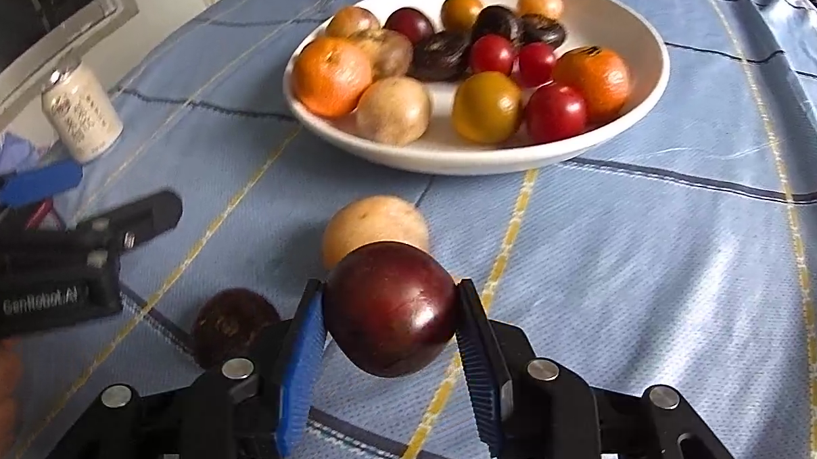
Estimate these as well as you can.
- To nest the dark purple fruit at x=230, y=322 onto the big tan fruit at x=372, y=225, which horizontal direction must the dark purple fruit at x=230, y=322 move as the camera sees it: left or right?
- right
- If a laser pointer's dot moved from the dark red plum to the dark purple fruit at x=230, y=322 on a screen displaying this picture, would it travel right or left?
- left
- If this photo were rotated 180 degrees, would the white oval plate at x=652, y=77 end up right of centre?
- no
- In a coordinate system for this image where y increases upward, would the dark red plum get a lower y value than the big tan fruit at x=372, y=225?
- yes
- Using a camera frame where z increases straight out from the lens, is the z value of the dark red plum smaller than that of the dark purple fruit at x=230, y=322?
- yes
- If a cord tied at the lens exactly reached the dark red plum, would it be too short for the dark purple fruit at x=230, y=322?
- yes
